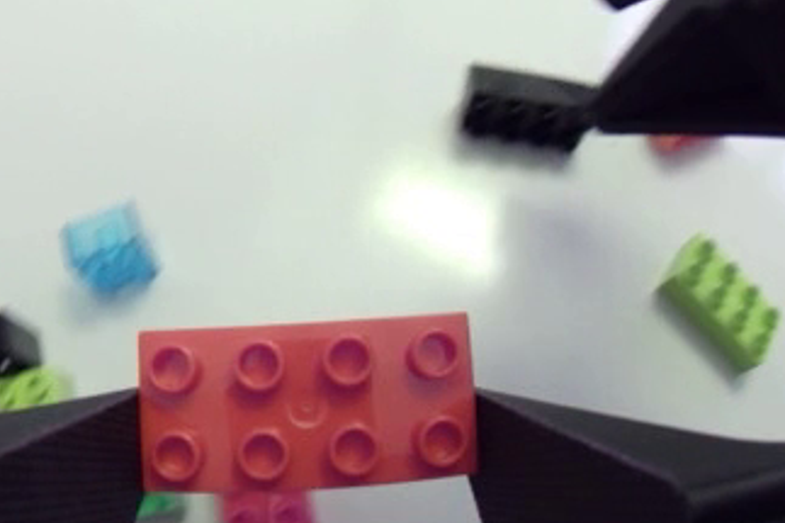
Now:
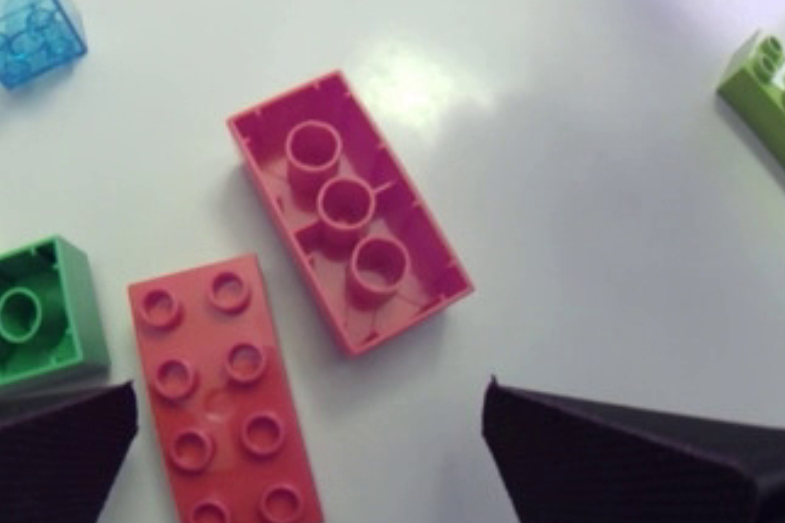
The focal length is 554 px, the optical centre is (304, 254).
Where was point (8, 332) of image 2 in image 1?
hidden
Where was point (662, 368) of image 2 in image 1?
hidden
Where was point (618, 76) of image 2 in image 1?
[570, 288]
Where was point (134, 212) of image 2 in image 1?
hidden
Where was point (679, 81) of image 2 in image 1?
[624, 283]
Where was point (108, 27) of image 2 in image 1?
[177, 248]
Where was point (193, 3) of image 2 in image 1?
[243, 234]
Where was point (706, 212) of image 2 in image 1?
[634, 392]
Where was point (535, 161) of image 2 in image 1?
[496, 366]
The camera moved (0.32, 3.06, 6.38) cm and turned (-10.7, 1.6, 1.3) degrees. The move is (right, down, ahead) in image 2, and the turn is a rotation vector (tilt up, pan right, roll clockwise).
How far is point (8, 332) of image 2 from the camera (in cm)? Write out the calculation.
Same point in image 1: hidden, so can't triangulate
Depth by eye ≈ 11.8 cm
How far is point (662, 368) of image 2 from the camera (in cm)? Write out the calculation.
Same point in image 1: hidden, so can't triangulate
Depth by eye ≈ 13.4 cm
